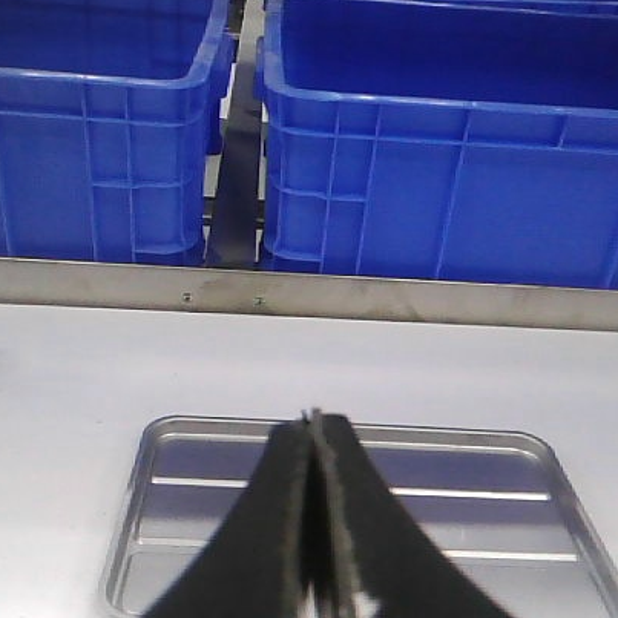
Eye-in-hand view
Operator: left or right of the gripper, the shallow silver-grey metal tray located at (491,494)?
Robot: right
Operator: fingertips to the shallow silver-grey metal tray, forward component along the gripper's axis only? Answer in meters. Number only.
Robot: 0.251
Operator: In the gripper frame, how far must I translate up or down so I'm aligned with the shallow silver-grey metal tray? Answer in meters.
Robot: 0.192 down
